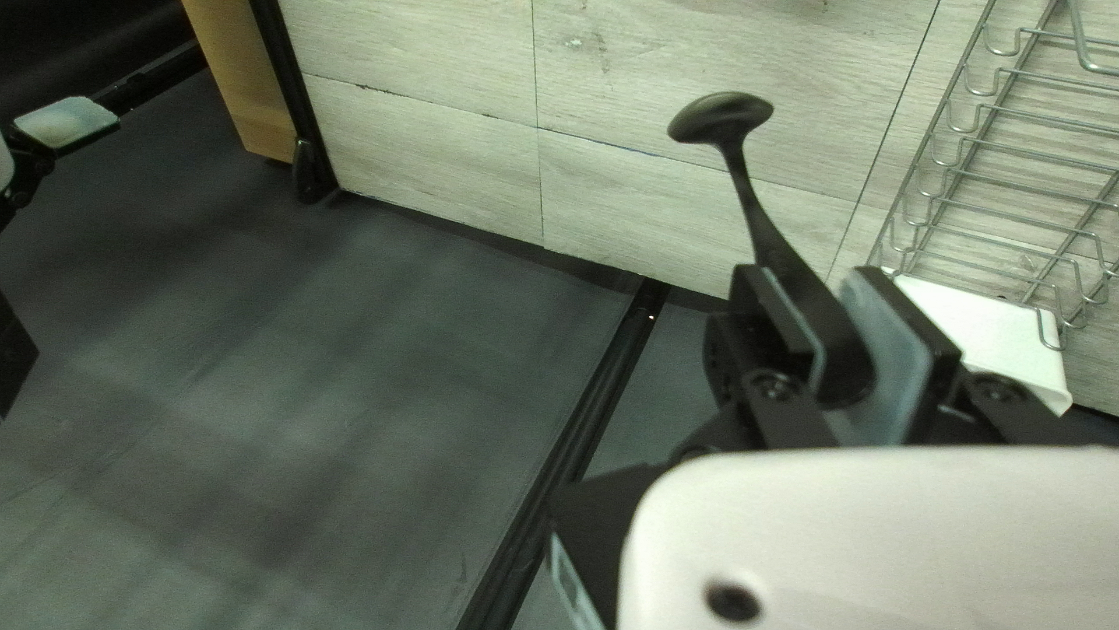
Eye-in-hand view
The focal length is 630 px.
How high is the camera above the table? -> roughly 19.8 in
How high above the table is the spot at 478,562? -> roughly 13.3 in
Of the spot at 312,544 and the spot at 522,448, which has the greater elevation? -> the spot at 312,544
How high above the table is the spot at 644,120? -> roughly 0.0 in
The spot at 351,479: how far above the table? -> roughly 12.6 in
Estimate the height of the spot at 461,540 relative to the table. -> roughly 12.9 in
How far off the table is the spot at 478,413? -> roughly 7.8 in
